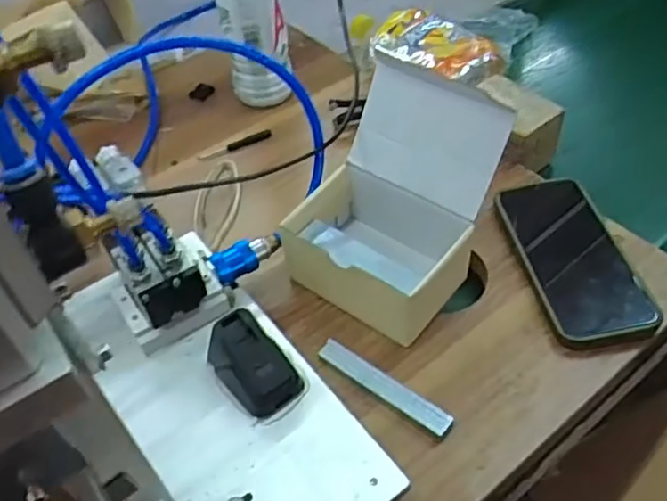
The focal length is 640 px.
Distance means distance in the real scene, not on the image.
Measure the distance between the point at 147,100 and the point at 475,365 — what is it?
46.5cm

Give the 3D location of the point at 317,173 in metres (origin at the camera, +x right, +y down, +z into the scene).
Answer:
(-0.013, -0.062, 0.510)

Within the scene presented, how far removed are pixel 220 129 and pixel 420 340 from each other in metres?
0.34

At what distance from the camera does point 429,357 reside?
1.538ft

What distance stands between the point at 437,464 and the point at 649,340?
7.41 inches

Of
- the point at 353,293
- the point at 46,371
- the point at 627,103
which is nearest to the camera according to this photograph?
the point at 46,371

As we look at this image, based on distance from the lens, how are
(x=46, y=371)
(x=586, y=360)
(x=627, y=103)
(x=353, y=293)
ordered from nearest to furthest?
(x=46, y=371)
(x=586, y=360)
(x=353, y=293)
(x=627, y=103)

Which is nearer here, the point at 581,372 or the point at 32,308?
the point at 32,308

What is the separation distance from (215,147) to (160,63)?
198 mm

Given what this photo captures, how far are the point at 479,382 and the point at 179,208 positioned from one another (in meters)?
0.31

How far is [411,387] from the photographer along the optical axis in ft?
1.49

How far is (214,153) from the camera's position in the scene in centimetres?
64.4

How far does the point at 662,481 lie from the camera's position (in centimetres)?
61.3

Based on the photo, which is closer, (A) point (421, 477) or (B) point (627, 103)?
(A) point (421, 477)

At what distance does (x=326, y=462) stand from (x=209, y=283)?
0.16 m

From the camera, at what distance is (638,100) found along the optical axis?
0.80m

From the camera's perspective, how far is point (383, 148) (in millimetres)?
503

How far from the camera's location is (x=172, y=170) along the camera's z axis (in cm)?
63.3

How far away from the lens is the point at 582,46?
898 mm

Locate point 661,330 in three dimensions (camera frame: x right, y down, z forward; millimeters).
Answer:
(243, 59, 466)

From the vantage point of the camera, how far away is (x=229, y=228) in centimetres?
57.6

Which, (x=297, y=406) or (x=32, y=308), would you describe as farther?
(x=297, y=406)

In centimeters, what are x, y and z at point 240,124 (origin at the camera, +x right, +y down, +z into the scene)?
(-9.9, -13.4, 67.9)
